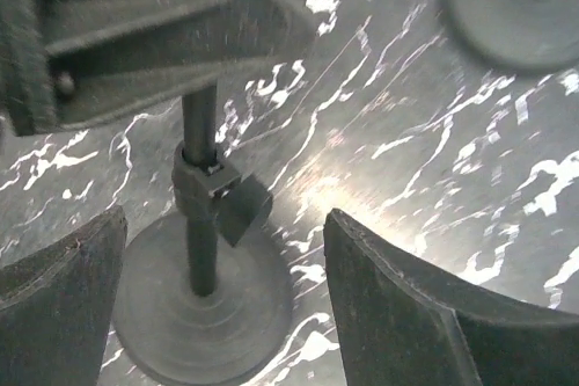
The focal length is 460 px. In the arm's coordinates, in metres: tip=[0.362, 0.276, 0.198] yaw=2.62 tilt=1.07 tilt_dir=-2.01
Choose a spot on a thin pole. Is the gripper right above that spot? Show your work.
Thin pole: at (199, 248)
Spot straight below the gripper: (231, 223)
Error right in the picture ≈ -0.024 m
Error up in the picture ≈ -0.009 m
Picture right, in the arm's axes = (cos(yaw), sin(yaw)) = (cos(2.62), sin(2.62)) = (-0.867, 0.498)
Picture up, in the arm's axes = (-sin(yaw), cos(yaw)) = (-0.498, -0.867)
Move = error right * picture right + error up * picture up = -0.024 * (-0.867, 0.498) + (-0.009) * (-0.498, -0.867) = (0.025, -0.004) m
Target = tip + move = (0.362, 0.276) + (0.025, -0.004) = (0.387, 0.272) m
Distance to move = sqrt(0.025^2 + (-0.004)^2) = 0.025 m
Lined up (within 0.02 m)? 0.025 >= 0.02, so no
